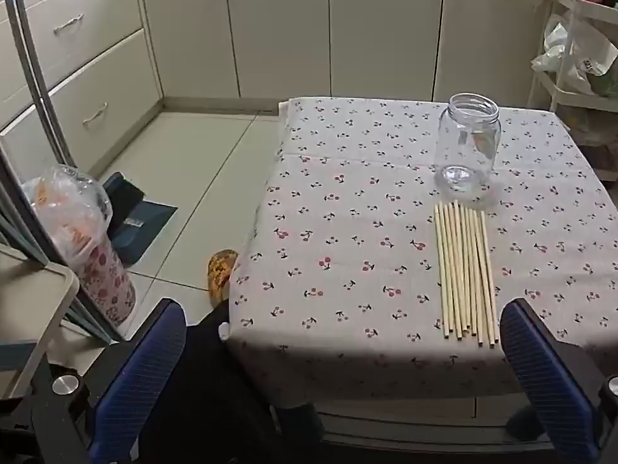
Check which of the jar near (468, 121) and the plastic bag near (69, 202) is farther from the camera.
the plastic bag
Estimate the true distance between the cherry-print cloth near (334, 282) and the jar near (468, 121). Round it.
~10 in
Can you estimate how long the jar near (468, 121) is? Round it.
~6 in
